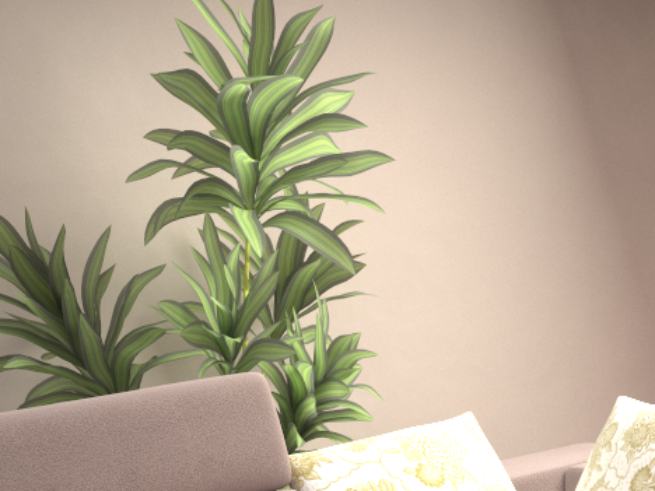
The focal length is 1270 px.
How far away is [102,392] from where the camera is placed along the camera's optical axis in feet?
10.4

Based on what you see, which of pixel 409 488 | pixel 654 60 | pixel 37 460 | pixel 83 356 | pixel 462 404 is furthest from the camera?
pixel 654 60

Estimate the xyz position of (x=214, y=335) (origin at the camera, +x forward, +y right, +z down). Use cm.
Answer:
(294, -25, 21)

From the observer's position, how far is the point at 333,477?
2.74m

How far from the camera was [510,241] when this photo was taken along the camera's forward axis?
415 cm

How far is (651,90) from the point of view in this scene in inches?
175

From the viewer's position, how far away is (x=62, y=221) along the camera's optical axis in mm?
3548

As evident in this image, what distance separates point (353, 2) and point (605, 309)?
4.21 ft

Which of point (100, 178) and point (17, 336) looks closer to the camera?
point (17, 336)

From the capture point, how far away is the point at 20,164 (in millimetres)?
3516

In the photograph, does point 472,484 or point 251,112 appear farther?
point 251,112

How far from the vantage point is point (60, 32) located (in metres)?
3.60

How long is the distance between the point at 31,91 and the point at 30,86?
14mm

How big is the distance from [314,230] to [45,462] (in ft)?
2.82

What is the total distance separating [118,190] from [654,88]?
1904 mm

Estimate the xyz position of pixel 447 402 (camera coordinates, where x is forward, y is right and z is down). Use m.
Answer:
(4.00, 0.38, 0.49)

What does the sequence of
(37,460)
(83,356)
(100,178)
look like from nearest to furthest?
(37,460)
(83,356)
(100,178)

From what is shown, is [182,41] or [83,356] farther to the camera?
[182,41]

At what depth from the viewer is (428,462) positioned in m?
2.79

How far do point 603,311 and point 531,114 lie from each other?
2.27 ft

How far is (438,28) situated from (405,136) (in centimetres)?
35

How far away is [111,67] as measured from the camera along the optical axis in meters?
3.65

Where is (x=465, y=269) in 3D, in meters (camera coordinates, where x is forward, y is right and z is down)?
(4.07, 0.44, 0.08)
